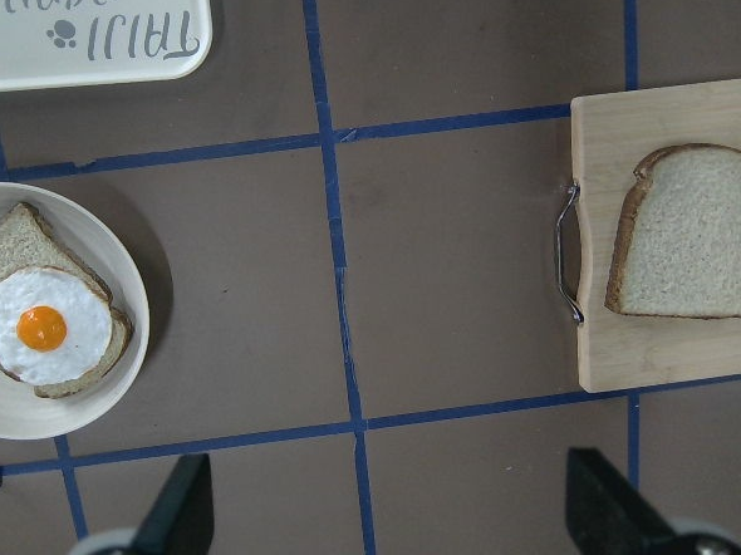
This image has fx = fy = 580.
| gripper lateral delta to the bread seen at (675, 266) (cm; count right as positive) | 24.5 |
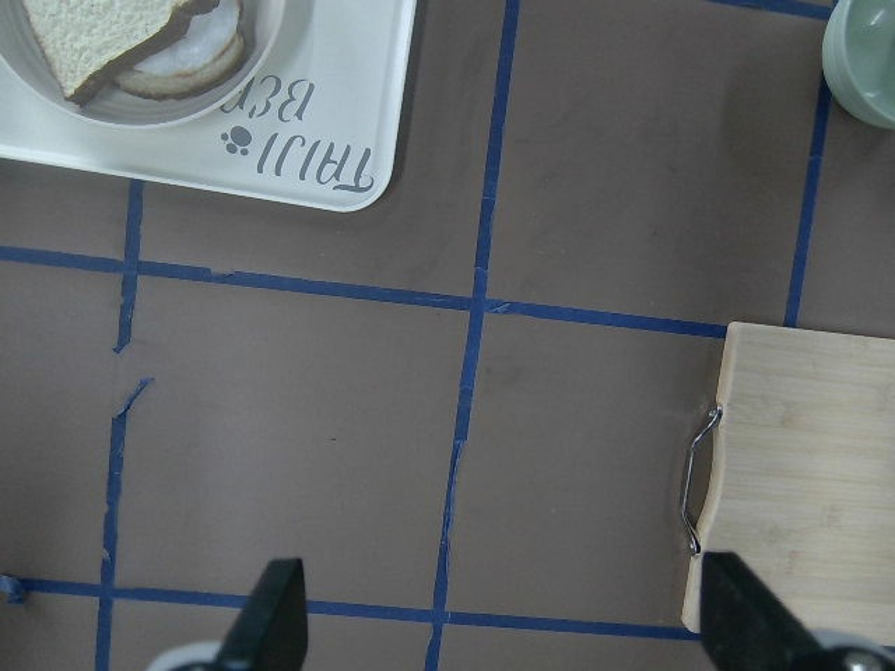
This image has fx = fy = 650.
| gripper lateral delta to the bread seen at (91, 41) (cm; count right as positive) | -23.8 |
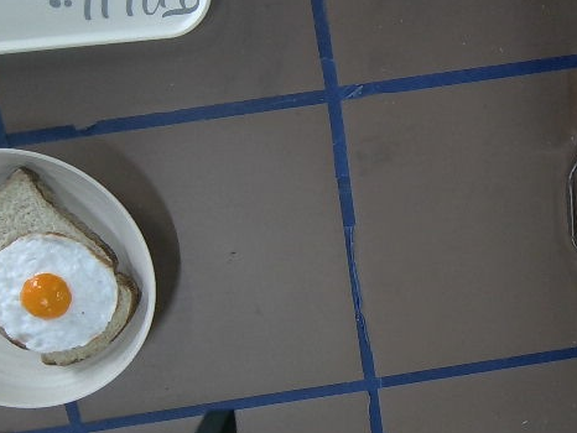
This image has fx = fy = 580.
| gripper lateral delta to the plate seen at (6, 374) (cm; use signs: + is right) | -29.5 |
